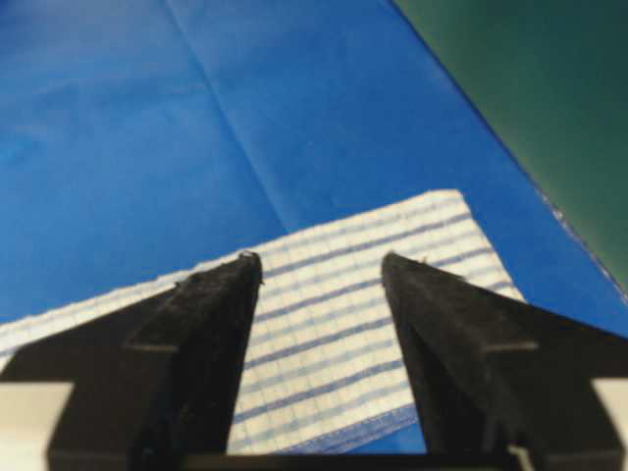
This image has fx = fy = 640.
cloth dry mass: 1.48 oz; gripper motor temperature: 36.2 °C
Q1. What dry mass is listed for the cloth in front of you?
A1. 1.48 oz

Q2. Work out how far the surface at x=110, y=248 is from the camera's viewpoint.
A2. 41.3 cm.

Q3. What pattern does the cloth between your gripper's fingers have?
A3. Light and dark stripes

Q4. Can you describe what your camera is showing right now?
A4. Two dark gripper fingers are held over a cloth lying on a blue surface, with a green area in the upper right corner.

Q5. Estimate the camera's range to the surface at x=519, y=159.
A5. 45.7 cm.

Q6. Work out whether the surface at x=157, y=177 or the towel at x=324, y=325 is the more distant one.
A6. The surface at x=157, y=177.

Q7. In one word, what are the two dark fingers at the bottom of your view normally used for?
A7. Gripping

